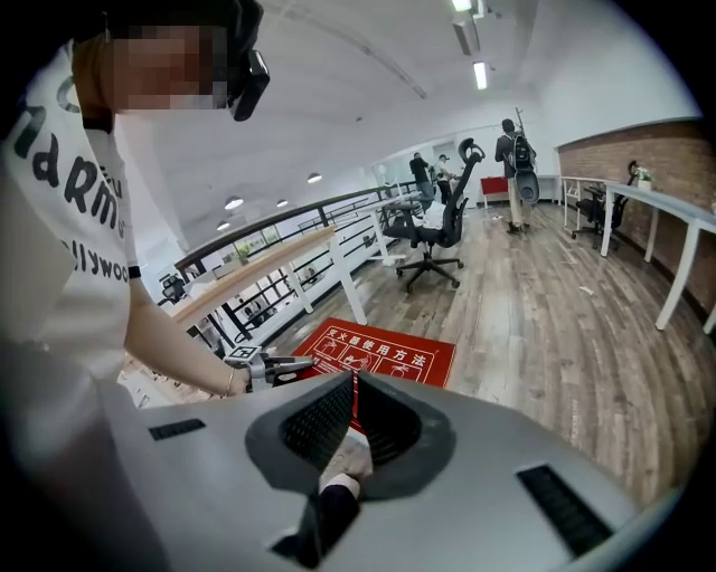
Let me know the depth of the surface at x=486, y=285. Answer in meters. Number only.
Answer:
1.178
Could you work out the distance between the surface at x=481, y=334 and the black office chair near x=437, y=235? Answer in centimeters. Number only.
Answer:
73.5
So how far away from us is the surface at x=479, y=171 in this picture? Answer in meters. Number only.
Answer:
3.360
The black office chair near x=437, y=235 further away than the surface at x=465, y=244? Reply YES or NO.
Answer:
NO
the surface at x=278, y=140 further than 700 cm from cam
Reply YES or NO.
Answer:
NO
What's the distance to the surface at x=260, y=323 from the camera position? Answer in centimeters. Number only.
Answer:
160.6
